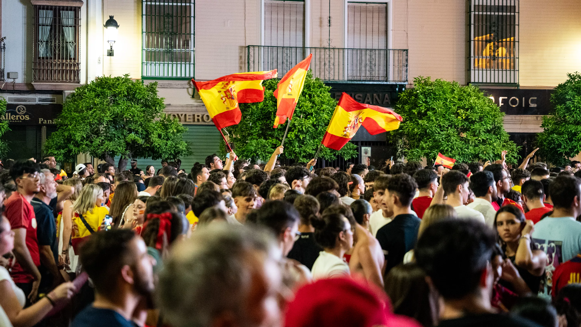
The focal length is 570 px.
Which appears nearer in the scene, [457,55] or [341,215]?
[341,215]

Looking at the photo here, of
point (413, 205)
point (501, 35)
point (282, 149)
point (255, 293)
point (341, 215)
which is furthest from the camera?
point (501, 35)

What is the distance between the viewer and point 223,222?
1.61 m

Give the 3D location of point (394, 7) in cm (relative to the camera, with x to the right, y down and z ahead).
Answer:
(363, -544, 1984)

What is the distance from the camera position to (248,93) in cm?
1255

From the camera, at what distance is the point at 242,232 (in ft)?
4.72

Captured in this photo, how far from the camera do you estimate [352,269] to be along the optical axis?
13.0ft

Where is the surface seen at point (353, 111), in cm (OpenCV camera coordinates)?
(131, -108, 1174)

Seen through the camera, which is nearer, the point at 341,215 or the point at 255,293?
the point at 255,293

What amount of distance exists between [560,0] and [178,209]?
1992 cm

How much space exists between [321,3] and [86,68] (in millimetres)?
8100

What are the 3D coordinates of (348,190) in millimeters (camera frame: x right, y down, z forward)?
(725, 336, 7133)

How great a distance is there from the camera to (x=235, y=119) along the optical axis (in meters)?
11.8

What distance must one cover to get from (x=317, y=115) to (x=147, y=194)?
9.92 metres

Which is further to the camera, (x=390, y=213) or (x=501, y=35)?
(x=501, y=35)

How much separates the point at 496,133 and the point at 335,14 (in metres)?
6.90

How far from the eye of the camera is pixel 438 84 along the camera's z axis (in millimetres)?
17172

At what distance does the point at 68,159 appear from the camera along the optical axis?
1565 centimetres

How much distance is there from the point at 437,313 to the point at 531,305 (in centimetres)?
46

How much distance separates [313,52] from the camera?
63.6ft

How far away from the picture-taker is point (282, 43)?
1956 cm

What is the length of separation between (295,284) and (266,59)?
57.2ft

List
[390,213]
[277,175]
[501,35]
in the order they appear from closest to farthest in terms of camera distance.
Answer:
1. [390,213]
2. [277,175]
3. [501,35]
